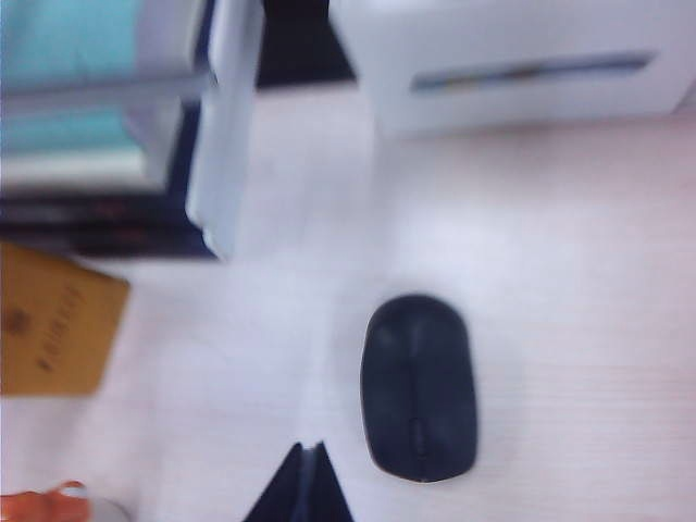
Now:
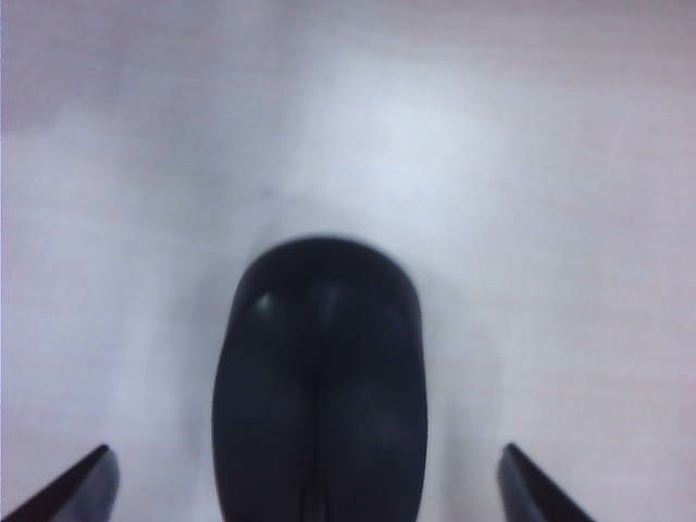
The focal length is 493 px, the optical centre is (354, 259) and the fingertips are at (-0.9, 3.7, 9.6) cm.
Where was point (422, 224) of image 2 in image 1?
[466, 283]
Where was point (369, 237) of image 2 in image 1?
[436, 292]
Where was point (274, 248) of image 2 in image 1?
[386, 304]
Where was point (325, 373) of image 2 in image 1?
[417, 362]
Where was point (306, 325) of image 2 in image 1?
[405, 337]
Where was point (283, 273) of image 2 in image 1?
[392, 312]
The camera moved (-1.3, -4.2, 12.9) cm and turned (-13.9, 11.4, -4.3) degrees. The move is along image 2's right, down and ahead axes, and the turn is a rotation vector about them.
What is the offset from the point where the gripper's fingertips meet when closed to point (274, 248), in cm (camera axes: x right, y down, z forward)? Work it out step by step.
In image 1: (386, 304)
Lens distortion: small
Corrected for the turn = (386, 304) rotated by (13.9, -11.4, 4.3) degrees = (288, 182)
Disparity in y = 182 - 248 = -66 px
Pixels from centre = 182 - 259 = -77 px
Depth = (focal length * move down - pixels from centre * move ahead) / disparity = (493 * (-4.2) - (-77) * 12.9) / (-66) = (-2070.6 - (-993.3)) / (-66) = -1077.3 / (-66) = 16.3 cm
Right of the camera = (x - centre x) * depth / focal length = (274 - 354) * 16.3 / 493 = -2.6 cm
Down from the camera = (y - centre y) * depth / focal length = (248 - 259) * 16.3 / 493 = -0.4 cm
Offset = (right, down, depth) - fingertips = (-2.6, -0.4, 16.3) - (-0.9, 3.7, 9.6) = (-1.7, -4.1, 6.7) cm
If I closed now, would that point be between the fingertips? no
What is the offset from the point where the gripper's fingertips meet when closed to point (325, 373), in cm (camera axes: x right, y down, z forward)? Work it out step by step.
In image 1: (417, 362)
Lens distortion: small
Corrected for the turn = (417, 362) rotated by (13.9, -11.4, 4.3) degrees = (315, 241)
Disparity in y = 241 - 373 = -132 px
Pixels from centre = 241 - 259 = -18 px
Depth = (focal length * move down - pixels from centre * move ahead) / disparity = (493 * (-4.2) - (-18) * 12.9) / (-132) = (-2070.6 - (-232.2)) / (-132) = -1838.4 / (-132) = 13.9 cm
Right of the camera = (x - centre x) * depth / focal length = (325 - 354) * 13.9 / 493 = -0.8 cm
Down from the camera = (y - centre y) * depth / focal length = (373 - 259) * 13.9 / 493 = 3.2 cm
Offset = (right, down, depth) - fingertips = (-0.8, 3.2, 13.9) - (-0.9, 3.7, 9.6) = (0.1, -0.5, 4.3) cm
If I closed now, would that point be between the fingertips? no
